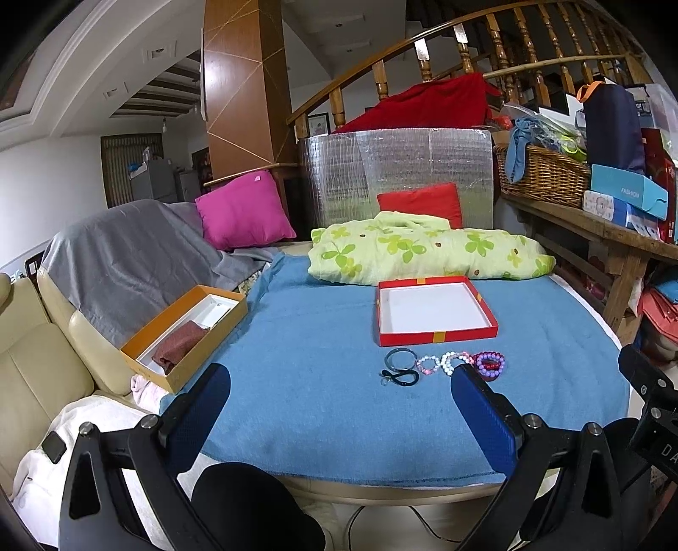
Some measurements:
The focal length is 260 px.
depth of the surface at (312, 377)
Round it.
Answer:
The estimated depth of the surface at (312, 377) from the camera is 0.48 m.
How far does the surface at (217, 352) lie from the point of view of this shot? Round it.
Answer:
The scene depth at the surface at (217, 352) is 0.58 m.
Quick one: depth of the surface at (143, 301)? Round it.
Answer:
In this image, the depth of the surface at (143, 301) is roughly 0.60 m.
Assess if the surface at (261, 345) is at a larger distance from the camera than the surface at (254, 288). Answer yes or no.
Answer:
no
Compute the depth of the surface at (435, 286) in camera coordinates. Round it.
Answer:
The surface at (435, 286) is at a depth of 0.72 m.
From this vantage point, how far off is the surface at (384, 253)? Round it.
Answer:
Measured from the camera, the surface at (384, 253) is 0.77 m away.
